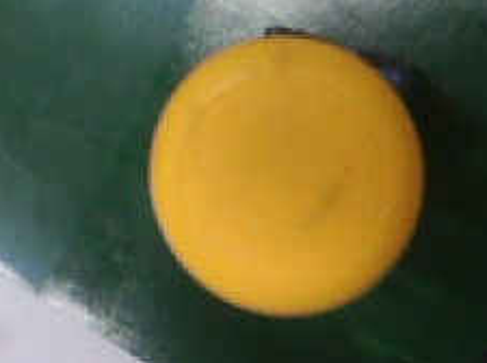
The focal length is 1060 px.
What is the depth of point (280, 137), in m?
0.144
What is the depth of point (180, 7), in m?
0.222
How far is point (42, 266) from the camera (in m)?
0.235
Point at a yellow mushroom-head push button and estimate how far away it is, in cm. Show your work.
Position in the image: (286, 160)
Edges: (286, 37), (286, 314)
Size in pixels = 314 - 37 = 277 px
Real size ≈ 3.9 cm
Depth = focal length × real size / size in pixels = 1060 × 3.9 / 277 = 14.9 cm
